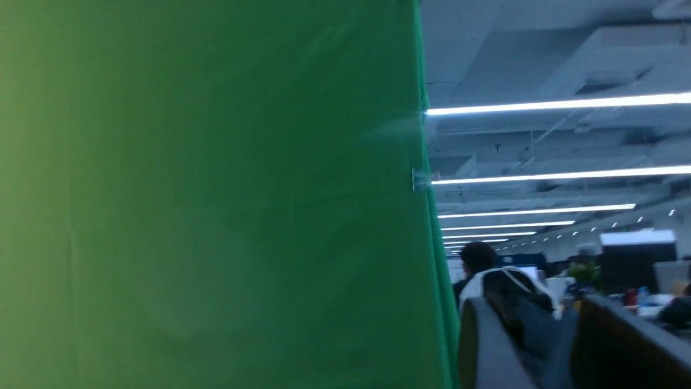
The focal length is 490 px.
### Camera-to-spot at (535, 147) range? Measure in metres. Reply in plain English.
The spot at (535, 147) sits about 4.13 meters away.

### For this image, determine the depth of the spot at (540, 177). Measure in metres. Reply in plain English.
I'd say 4.10 meters.

### What's the camera's distance to the spot at (644, 350)? Measure in metres. Reply in plain English.
Estimated at 0.09 meters.

### What's the as-the-crow-flies distance from the spot at (644, 350) to the spot at (535, 147)? Measure in metres. Reply in plain English.
About 4.33 meters, straight-line.

